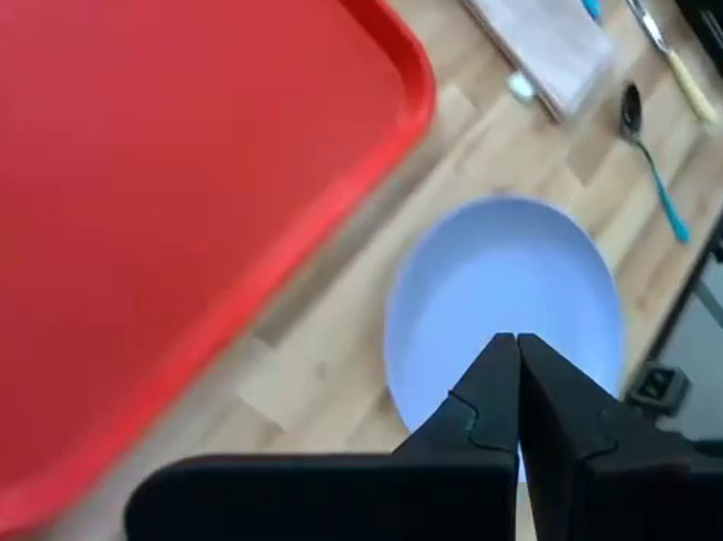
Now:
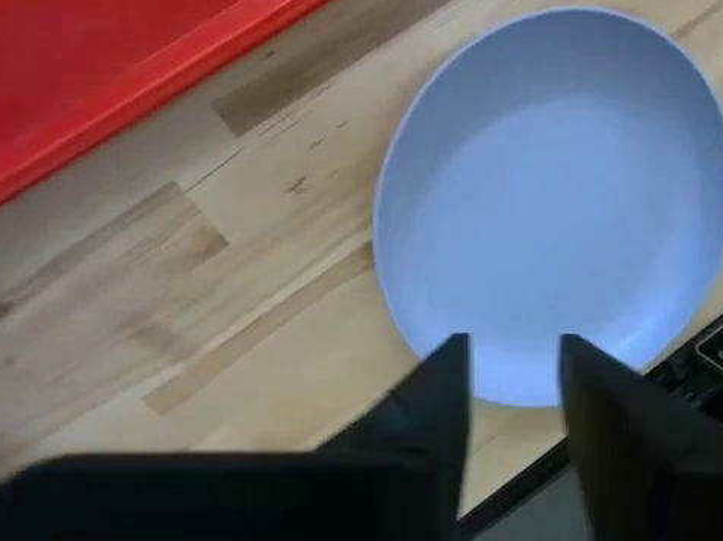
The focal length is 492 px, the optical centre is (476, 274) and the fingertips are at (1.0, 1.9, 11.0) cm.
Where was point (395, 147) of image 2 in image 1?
[389, 316]
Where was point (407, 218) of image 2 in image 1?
[405, 361]
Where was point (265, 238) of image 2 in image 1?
[308, 415]
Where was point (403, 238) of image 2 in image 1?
[405, 376]
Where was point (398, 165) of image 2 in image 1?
[393, 327]
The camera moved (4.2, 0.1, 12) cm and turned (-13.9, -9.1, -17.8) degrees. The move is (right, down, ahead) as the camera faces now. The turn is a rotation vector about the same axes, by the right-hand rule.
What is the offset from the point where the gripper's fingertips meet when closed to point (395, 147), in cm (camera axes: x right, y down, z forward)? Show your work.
In image 1: (389, 316)
Lens distortion: small
Without the rotation = (389, 316) rotated by (13.9, 9.1, 17.8) degrees = (476, 181)
Shift in x = 476 - 395 = 81 px
Pixels from centre = 476 - 476 = 0 px
Depth = (focal length · move right - pixels from centre · move ahead) / shift = (492 · 4.2 - 0 · 12) / 81 = (2066.4 - 0) / 81 = 2066.4 / 81 = 25.5 cm
Right of the camera = (x - centre x) · depth / focal length = (395 - 476) · 25.5 / 492 = -4.2 cm
Down from the camera = (y - centre y) · depth / focal length = (147 - 274) · 25.5 / 492 = -6.6 cm
Offset = (right, down, depth) - fingertips = (-4.2, -6.6, 25.5) - (1.0, 1.9, 11.0) = (-5.2, -8.5, 14.5) cm
Between the fingers? no
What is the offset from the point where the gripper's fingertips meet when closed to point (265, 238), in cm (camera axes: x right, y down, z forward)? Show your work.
In image 1: (308, 415)
Lens distortion: small
Without the rotation = (308, 415) rotated by (13.9, 9.1, 17.8) degrees = (379, 248)
Shift in x = 379 - 265 = 114 px
Pixels from centre = 379 - 476 = -97 px
Depth = (focal length · move right - pixels from centre · move ahead) / shift = (492 · 4.2 - (-97) · 12) / 114 = (2066.4 - (-1164)) / 114 = 3230.4 / 114 = 28.3 cm
Right of the camera = (x - centre x) · depth / focal length = (265 - 476) · 28.3 / 492 = -12.1 cm
Down from the camera = (y - centre y) · depth / focal length = (238 - 274) · 28.3 / 492 = -2.1 cm
Offset = (right, down, depth) - fingertips = (-12.1, -2.1, 28.3) - (1.0, 1.9, 11.0) = (-13.1, -4.0, 17.3) cm
Between the fingers? no
